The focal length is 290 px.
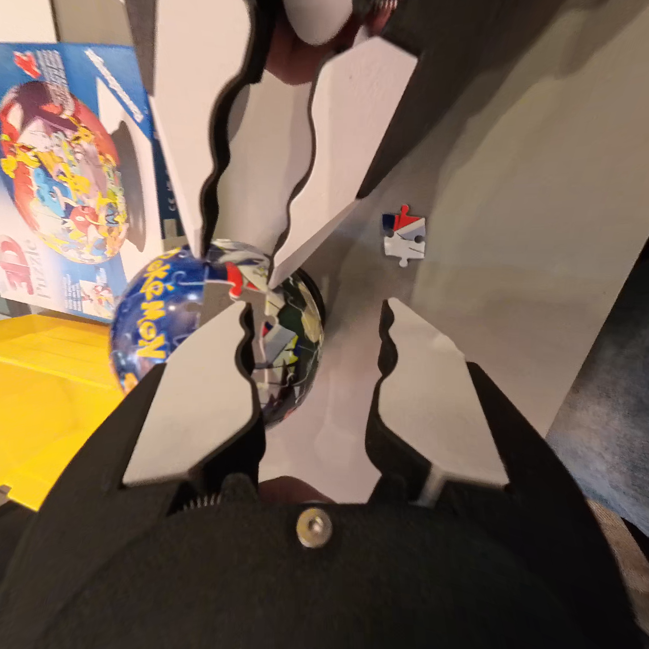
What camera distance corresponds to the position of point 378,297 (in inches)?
8.86

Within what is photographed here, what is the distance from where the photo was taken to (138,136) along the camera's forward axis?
184 mm

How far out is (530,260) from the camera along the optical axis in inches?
7.39

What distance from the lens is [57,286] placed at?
250mm

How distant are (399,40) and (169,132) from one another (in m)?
0.076

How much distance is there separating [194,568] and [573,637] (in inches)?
2.08

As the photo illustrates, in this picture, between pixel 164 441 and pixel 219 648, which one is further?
pixel 164 441

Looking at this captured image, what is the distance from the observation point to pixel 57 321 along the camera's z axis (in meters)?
0.335

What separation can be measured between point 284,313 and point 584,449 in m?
0.279

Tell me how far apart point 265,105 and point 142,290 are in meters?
0.155

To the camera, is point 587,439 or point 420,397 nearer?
point 420,397

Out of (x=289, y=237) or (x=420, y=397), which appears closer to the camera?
(x=420, y=397)

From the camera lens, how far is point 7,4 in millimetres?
224

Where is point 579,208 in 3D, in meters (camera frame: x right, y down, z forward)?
(0.145, -0.067, 0.171)

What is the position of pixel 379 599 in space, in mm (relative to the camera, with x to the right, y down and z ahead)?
(8, 39, 42)

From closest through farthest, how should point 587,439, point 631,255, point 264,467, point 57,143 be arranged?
point 631,255
point 57,143
point 587,439
point 264,467

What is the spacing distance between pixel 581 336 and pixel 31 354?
0.420 metres

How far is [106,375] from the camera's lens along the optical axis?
215 millimetres

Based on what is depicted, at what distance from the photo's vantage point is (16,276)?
0.257m

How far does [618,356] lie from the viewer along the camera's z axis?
0.764 feet

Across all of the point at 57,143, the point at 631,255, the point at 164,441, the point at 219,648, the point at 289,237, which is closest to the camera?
the point at 219,648

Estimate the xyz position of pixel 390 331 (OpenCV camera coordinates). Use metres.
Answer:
(0.023, 0.002, 0.103)
